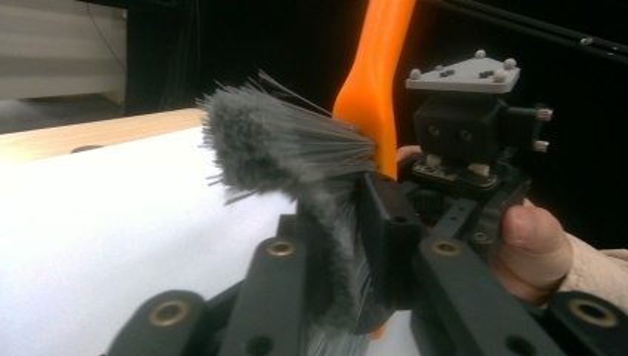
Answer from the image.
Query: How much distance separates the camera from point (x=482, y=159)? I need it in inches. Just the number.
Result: 6.6
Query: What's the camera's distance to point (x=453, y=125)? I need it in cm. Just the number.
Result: 16.1
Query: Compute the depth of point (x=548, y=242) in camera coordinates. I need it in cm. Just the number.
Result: 16.6
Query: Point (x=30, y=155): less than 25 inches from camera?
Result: Yes.
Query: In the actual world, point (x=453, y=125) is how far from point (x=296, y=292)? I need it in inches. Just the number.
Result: 5.3
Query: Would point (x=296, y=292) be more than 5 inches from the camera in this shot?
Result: No.
